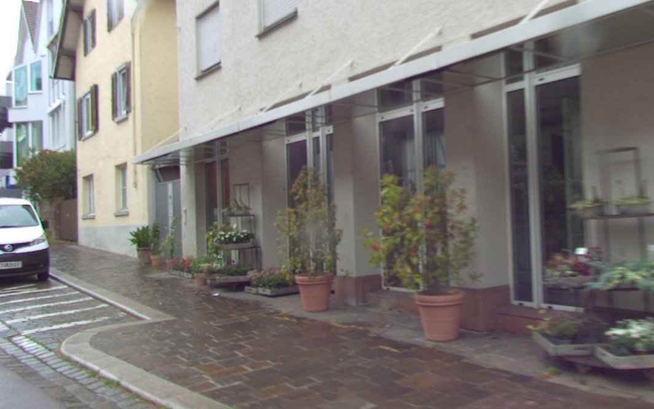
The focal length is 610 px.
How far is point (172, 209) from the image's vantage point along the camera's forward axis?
624 inches

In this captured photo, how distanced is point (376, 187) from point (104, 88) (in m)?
14.8

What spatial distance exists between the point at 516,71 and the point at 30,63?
41.5 m

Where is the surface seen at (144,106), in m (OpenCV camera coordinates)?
(-5.00, -2.61, 17.28)

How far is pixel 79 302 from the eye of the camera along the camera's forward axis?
436 inches

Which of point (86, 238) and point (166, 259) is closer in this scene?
point (166, 259)

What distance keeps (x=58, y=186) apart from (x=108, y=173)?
9.01 metres

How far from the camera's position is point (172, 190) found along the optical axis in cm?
1565

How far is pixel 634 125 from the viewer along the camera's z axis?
16.1 feet

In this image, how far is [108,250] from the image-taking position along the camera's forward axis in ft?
66.3

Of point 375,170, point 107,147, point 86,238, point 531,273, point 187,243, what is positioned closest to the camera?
point 531,273

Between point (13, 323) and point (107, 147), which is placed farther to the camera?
point (107, 147)

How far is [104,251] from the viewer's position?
20575 mm

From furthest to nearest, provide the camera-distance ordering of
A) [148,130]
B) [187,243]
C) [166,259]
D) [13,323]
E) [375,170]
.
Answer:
[148,130] > [166,259] > [187,243] > [13,323] > [375,170]

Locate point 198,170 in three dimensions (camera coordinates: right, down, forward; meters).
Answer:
(-2.87, -0.74, 13.96)

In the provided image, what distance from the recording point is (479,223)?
6.40 m

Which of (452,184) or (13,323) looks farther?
(13,323)

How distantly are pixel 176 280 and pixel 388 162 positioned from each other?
6184mm

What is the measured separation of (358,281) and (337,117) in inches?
88.3

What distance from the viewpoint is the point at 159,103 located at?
17.6m

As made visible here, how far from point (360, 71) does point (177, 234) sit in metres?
7.67

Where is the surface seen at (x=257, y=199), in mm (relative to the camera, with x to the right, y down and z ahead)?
(-1182, -80, 10684)

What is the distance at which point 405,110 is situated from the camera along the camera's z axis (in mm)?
8076
